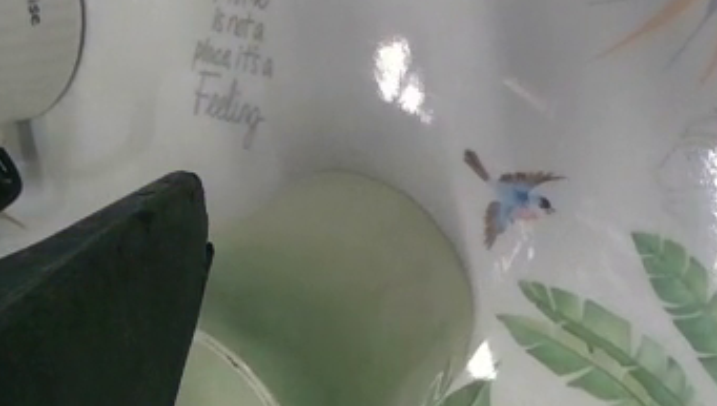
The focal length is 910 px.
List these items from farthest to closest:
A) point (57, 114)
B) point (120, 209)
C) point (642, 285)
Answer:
point (57, 114) > point (642, 285) > point (120, 209)

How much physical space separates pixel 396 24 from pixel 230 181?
0.281ft

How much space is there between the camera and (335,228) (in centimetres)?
26.5

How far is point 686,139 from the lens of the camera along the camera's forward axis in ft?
0.80

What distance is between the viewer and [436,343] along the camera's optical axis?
0.889ft

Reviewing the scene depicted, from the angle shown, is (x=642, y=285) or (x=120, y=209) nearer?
(x=120, y=209)

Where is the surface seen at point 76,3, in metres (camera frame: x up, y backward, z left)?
(0.070, -0.327, 0.097)

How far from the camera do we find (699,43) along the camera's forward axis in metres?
0.23

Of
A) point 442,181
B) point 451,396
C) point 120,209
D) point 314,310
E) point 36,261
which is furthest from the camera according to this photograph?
point 451,396

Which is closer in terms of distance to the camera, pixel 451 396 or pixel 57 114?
pixel 451 396

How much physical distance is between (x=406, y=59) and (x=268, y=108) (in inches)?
2.12

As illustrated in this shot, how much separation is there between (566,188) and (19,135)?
0.703ft

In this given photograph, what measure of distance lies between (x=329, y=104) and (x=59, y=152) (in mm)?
119

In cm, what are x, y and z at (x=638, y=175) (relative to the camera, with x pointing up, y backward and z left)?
(0.7, -25.2, -8.0)

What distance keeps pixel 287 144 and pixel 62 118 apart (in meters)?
0.10

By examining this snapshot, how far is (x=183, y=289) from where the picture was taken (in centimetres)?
14.4

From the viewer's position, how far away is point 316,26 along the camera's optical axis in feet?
0.94

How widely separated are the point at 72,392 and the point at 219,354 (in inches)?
4.32

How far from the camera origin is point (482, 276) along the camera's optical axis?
0.29 metres

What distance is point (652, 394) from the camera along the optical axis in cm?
27.0

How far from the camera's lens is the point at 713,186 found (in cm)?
24.2

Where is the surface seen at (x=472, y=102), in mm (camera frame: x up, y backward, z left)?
(30, -269, -34)

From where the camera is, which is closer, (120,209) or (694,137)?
(120,209)
